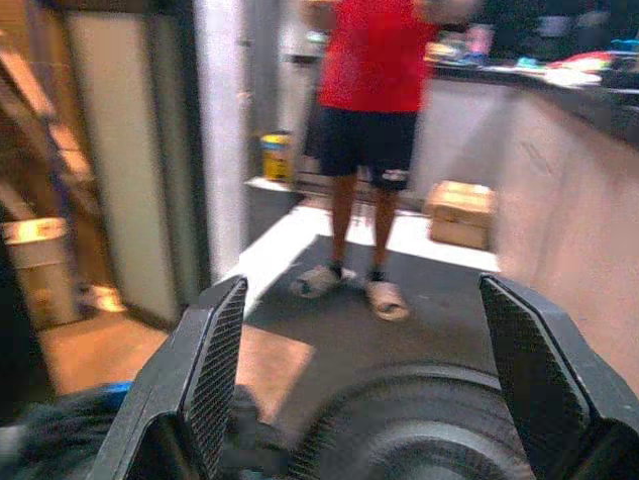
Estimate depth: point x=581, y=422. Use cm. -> 7
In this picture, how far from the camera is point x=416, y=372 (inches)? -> 17
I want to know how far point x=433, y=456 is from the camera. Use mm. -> 420
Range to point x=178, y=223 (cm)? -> 109
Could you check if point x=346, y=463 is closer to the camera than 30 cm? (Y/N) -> N
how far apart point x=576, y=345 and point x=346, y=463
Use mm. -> 418
